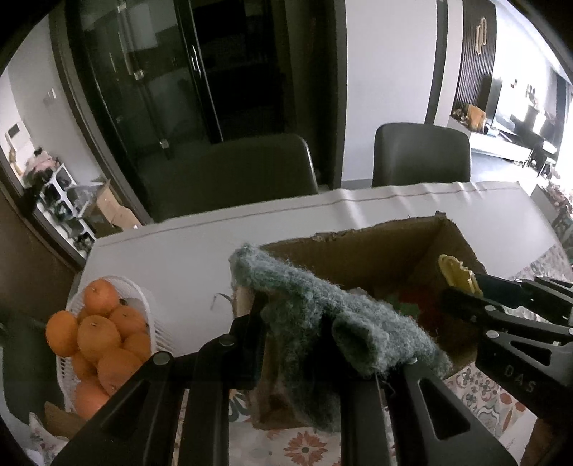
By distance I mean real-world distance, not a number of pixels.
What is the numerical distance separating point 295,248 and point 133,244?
0.424 m

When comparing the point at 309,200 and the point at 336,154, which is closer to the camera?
the point at 309,200

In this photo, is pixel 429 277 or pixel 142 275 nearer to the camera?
pixel 429 277

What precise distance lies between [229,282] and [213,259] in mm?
58

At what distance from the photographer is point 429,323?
0.734 ft

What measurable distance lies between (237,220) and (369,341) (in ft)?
1.301

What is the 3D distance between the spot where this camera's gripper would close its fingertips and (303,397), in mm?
65

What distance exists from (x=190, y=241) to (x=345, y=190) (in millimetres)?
338

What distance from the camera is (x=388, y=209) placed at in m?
0.416

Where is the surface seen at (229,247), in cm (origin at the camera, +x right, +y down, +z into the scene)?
(-9.9, 0.7, 39.4)

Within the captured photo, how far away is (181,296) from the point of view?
34.1 cm

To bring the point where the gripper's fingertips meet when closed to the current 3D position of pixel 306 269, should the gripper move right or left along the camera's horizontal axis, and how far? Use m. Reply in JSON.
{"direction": "right", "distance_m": 0.024}

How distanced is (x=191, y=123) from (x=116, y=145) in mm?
577

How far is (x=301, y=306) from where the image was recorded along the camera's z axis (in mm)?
83

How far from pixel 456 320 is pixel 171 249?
0.490 meters

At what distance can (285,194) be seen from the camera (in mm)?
457

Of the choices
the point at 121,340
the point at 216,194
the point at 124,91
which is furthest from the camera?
the point at 124,91

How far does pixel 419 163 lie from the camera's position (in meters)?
0.469

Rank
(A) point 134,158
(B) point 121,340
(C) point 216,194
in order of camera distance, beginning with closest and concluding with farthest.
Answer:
1. (B) point 121,340
2. (C) point 216,194
3. (A) point 134,158

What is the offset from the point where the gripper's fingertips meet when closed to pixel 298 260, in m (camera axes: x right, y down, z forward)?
(0.015, -0.019, 0.083)

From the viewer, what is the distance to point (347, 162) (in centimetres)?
136.3

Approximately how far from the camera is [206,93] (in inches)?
37.76

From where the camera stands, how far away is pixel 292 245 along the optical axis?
0.641ft

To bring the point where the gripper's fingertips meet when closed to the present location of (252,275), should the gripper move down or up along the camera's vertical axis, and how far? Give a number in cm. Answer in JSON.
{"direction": "up", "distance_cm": 2.2}

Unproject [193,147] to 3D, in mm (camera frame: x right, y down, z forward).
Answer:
(-583, -621, 1240)

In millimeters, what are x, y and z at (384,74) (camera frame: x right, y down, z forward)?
(565, -951, 863)

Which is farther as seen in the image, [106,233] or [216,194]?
[106,233]
